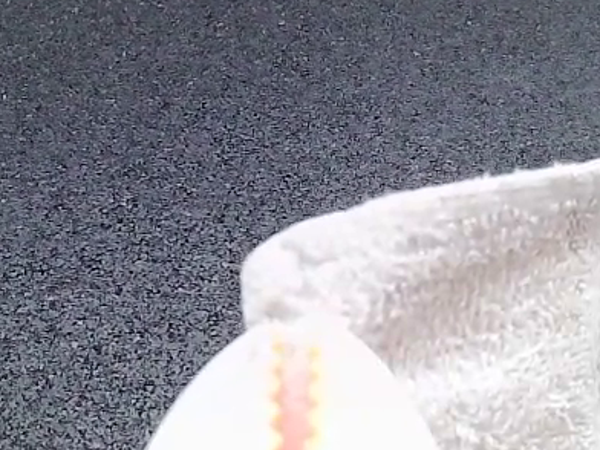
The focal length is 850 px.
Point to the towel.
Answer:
[507,296]

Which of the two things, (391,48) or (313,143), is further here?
(391,48)

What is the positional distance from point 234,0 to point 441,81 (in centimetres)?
9.6

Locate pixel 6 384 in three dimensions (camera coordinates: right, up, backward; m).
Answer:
(-0.089, -0.049, -0.238)

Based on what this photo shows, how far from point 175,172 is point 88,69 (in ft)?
0.21

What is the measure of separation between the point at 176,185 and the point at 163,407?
84 millimetres

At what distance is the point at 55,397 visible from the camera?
0.24m

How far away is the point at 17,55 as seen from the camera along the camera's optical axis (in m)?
0.33

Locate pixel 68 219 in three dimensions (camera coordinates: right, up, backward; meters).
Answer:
(-0.079, 0.002, -0.277)

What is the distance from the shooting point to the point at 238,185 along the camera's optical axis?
0.29m

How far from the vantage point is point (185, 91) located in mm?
318

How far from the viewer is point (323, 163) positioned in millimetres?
301

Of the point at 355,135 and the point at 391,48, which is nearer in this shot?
the point at 355,135

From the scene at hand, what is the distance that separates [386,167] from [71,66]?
0.13m

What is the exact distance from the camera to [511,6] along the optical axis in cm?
37.0

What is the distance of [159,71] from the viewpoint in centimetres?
32.4

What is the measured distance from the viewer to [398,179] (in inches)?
11.76
